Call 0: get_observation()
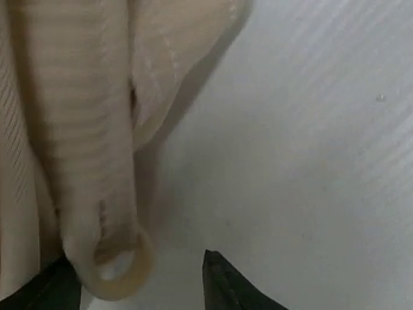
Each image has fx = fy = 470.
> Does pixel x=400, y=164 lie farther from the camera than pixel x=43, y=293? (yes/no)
yes
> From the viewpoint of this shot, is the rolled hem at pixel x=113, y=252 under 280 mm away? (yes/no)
yes
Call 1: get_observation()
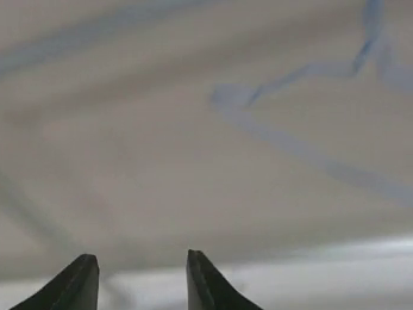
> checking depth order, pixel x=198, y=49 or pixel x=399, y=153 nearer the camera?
pixel x=198, y=49
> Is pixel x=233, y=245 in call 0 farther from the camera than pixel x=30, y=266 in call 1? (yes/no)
no
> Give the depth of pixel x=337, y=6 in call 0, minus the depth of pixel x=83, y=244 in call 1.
-607 mm
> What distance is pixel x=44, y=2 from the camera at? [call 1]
around 424 mm
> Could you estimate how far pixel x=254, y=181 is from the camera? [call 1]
around 586 mm
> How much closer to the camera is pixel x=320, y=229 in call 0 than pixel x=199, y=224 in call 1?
522 mm
